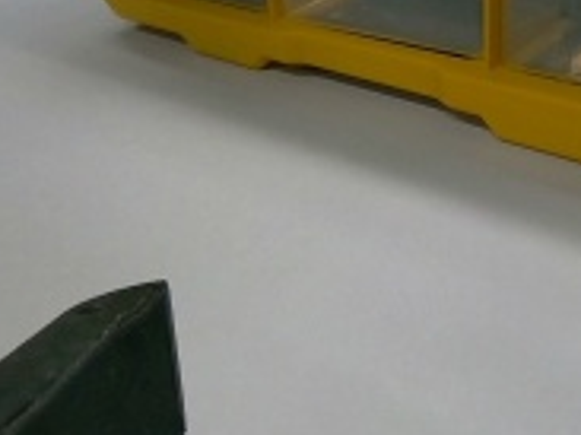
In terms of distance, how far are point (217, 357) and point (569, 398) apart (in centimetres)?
9.7

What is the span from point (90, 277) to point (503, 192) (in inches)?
5.61

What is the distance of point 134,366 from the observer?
0.082 m

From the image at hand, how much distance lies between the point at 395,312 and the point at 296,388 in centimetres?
3.7

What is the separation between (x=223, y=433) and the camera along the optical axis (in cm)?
17.7

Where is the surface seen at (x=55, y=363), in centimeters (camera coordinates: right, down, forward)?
(-2.3, 1.5, 7.4)

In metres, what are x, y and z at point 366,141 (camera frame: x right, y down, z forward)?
(0.032, -0.031, 0.287)

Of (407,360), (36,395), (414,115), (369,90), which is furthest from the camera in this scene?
(369,90)

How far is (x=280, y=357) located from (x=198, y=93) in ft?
0.620

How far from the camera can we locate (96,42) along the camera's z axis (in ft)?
1.406

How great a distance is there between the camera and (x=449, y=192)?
0.809ft

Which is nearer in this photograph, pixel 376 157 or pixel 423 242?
pixel 423 242

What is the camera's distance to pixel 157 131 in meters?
0.323

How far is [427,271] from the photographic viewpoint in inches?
8.36

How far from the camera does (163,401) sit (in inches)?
3.46

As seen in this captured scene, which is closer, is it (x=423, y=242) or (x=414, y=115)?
(x=423, y=242)

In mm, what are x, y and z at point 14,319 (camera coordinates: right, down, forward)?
(-82, 32, 231)

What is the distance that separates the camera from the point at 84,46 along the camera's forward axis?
1.403 ft

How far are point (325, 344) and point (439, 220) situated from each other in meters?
0.066

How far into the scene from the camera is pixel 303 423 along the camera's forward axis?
17.4 centimetres

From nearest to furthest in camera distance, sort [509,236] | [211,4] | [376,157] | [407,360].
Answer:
[407,360] < [509,236] < [376,157] < [211,4]

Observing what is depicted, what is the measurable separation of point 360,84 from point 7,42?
0.227 metres

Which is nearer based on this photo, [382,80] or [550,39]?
[550,39]
